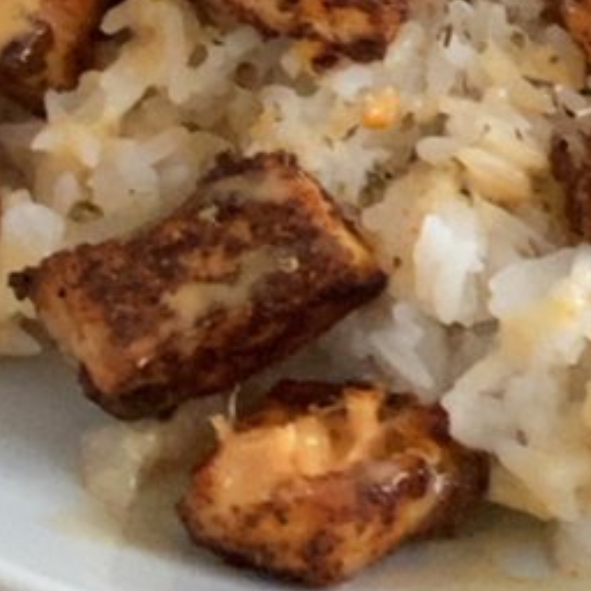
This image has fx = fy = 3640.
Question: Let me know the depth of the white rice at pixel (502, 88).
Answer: 547 mm.

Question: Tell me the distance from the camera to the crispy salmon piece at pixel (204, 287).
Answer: 513 mm.

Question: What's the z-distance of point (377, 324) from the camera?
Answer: 529 mm.

